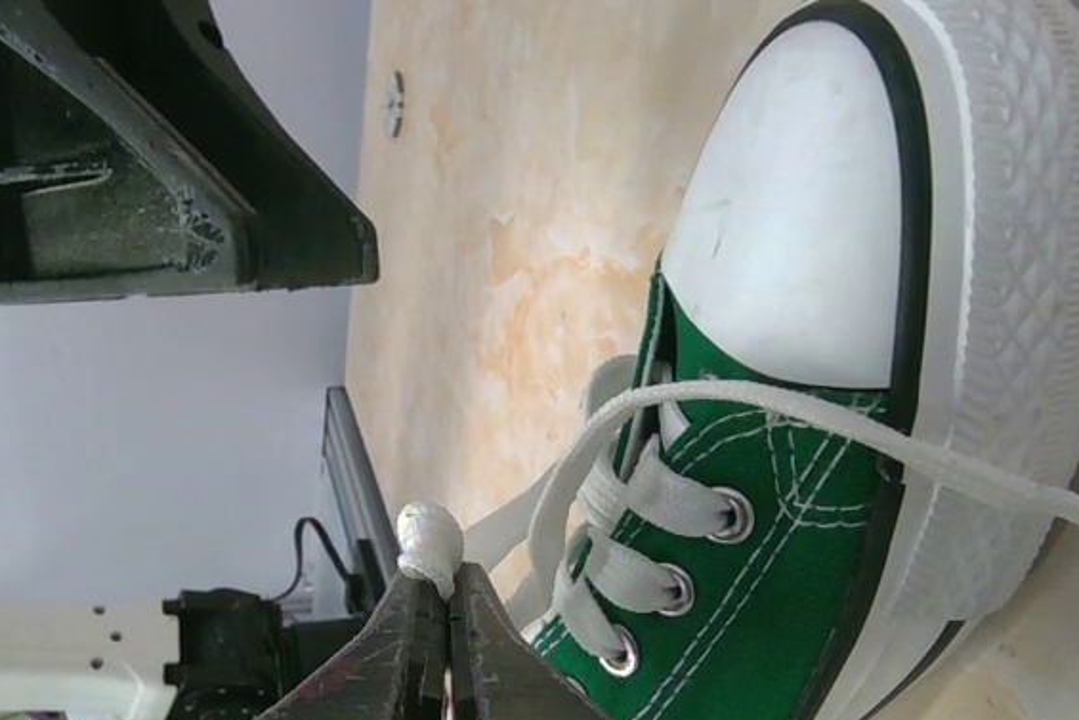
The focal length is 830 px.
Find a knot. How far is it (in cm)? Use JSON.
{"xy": [436, 535], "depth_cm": 13.4}
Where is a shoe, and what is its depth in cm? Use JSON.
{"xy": [814, 466], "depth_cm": 12.3}
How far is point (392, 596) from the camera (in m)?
0.122
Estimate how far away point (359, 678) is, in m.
0.091
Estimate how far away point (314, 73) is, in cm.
63.5
